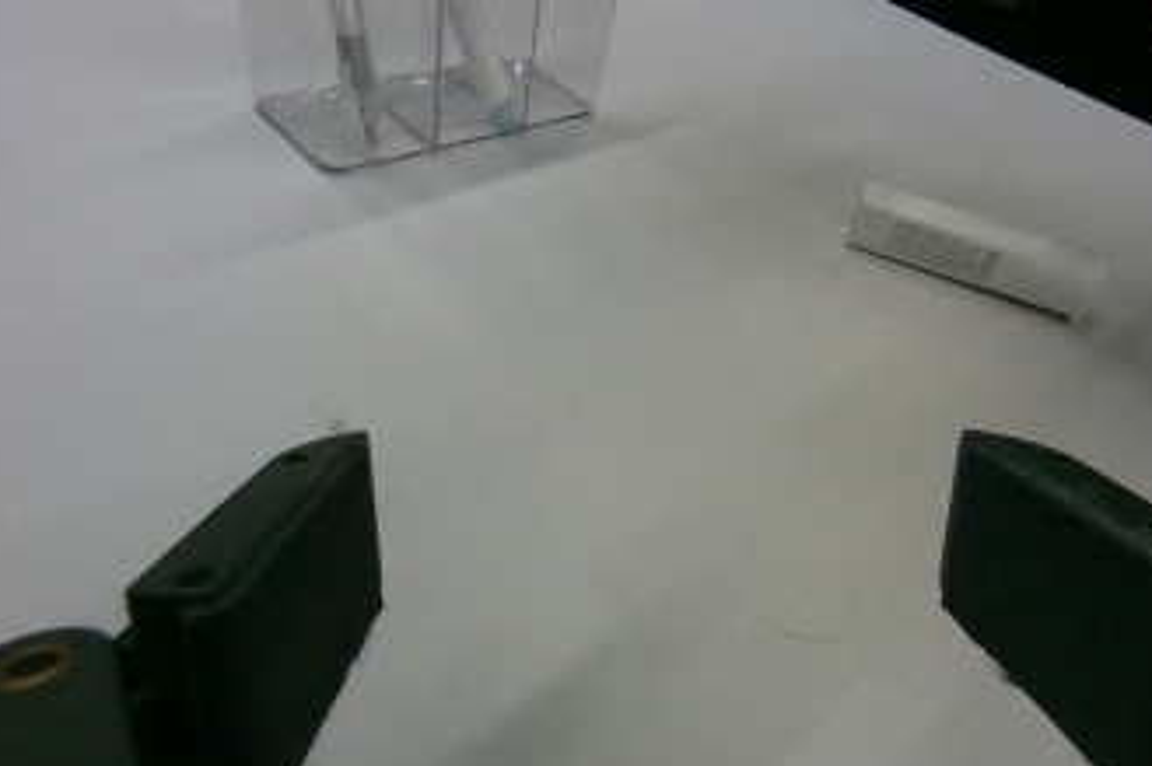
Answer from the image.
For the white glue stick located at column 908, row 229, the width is 2.2 cm.
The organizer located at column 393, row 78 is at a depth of 24.9 cm.
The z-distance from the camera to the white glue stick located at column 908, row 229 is 27.6 cm.
